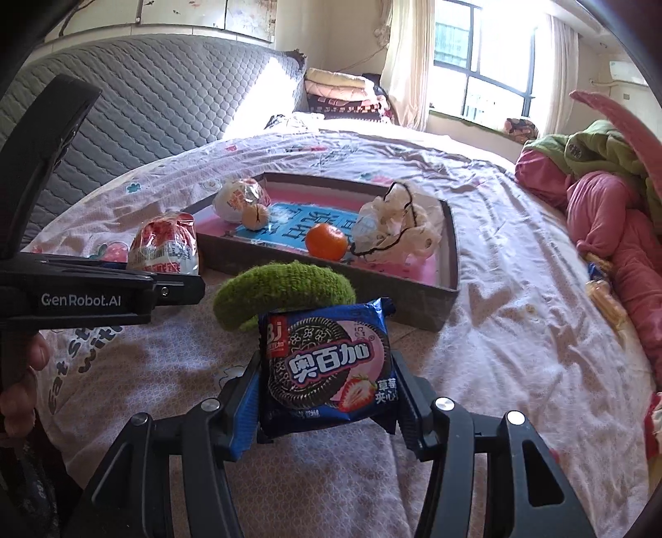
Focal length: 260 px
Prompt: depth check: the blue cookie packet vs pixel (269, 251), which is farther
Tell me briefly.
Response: The more distant is pixel (269, 251).

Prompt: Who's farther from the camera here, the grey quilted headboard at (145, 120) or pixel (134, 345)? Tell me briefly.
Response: Looks like the grey quilted headboard at (145, 120).

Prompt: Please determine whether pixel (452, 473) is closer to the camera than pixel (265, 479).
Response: yes

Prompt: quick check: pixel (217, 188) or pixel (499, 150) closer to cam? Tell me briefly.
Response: Pixel (217, 188), it seems.

